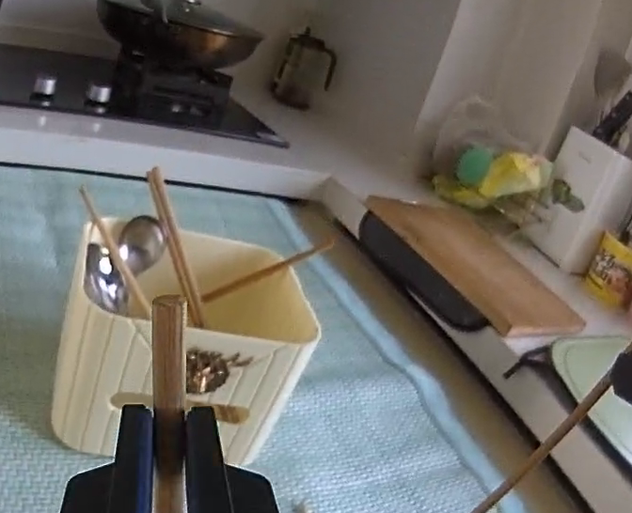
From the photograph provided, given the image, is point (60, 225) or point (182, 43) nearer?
point (60, 225)

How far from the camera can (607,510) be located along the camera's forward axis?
1.666 feet

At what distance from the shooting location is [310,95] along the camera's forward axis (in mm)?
1381

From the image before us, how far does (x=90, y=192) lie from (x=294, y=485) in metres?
0.474

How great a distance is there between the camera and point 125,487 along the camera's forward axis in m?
0.086

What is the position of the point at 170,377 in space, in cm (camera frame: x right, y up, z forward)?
(-3.2, -2.7, 12.5)

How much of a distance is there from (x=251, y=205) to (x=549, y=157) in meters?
0.633

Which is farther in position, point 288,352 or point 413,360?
point 413,360

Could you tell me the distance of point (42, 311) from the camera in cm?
48.2

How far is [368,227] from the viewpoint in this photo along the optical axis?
864mm

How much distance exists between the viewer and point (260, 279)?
46.1 cm

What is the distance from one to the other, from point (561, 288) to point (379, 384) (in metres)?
0.528

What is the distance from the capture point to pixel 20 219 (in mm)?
594

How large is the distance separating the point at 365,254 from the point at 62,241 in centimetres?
46.1

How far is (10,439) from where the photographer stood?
0.350 m

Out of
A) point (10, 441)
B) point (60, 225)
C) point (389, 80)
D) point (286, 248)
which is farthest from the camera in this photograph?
point (389, 80)

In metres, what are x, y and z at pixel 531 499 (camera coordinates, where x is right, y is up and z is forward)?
(0.235, -0.239, 0.534)

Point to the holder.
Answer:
(197, 369)
